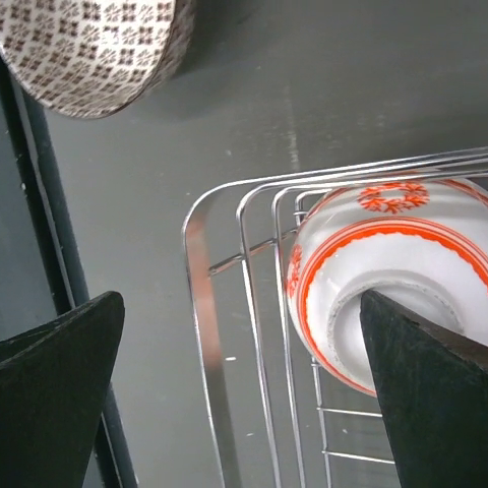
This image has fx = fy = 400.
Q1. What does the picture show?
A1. A gripper's two dark fingers reach over a grey surface with a metal wire rack, an upside-down white and orange bowl, and a brown-and-white patterned bowl.

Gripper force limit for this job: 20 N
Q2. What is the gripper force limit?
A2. The gripper force limit is 20 N.

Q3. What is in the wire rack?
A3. A white and orange bowl

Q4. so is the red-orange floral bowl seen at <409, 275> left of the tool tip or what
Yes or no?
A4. No.

